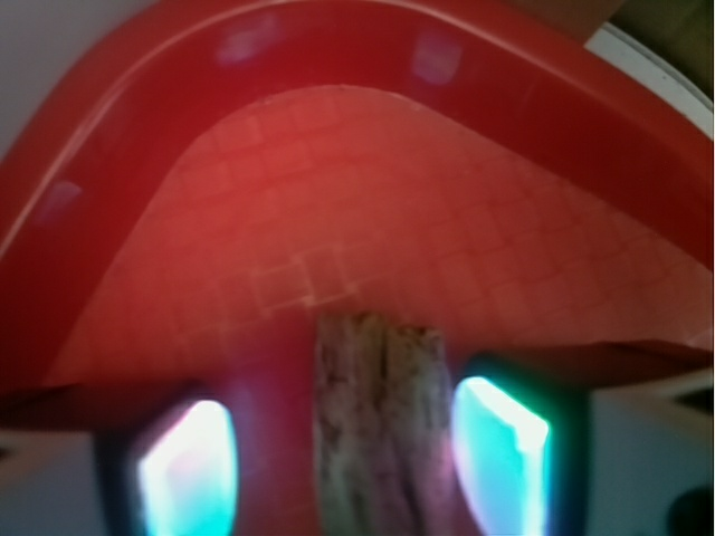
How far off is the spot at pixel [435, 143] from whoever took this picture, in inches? approximately 2.7 inches
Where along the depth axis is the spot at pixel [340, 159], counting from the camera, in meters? approximately 0.067 meters
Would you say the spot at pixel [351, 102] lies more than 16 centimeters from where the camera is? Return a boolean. false
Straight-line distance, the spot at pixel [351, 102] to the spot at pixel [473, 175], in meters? approximately 0.027 meters
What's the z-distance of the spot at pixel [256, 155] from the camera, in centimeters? approximately 6.6 centimeters
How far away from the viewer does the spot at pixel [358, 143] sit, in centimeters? approximately 6.7 centimeters
